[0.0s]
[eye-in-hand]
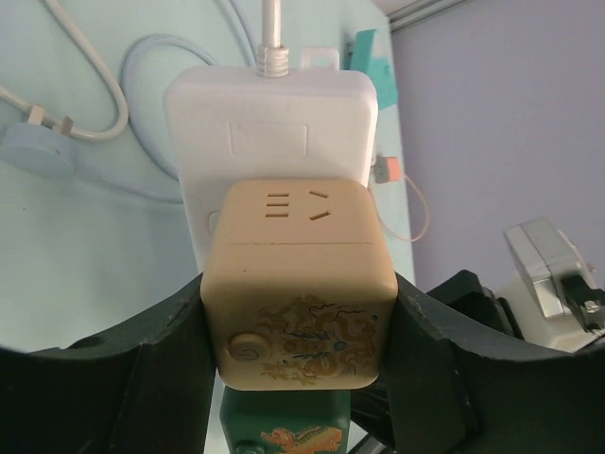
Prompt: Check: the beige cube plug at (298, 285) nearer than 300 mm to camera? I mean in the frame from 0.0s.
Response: Yes

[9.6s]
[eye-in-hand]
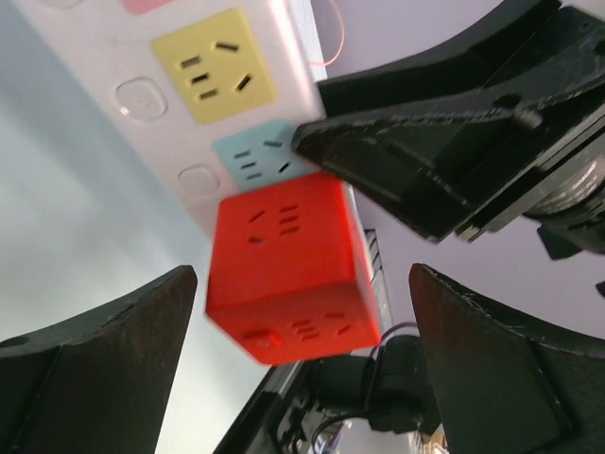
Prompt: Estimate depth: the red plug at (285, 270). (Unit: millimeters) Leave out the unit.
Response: 148

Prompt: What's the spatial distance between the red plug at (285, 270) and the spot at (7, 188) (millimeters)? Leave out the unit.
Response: 139

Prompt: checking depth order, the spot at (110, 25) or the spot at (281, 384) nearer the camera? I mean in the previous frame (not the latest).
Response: spot at (281, 384)

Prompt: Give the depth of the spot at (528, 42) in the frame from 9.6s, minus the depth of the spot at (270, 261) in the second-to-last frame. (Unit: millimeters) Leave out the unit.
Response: 52

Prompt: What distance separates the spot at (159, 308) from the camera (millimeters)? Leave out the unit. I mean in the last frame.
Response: 114

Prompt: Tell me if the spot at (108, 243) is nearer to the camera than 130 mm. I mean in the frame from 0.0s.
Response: No

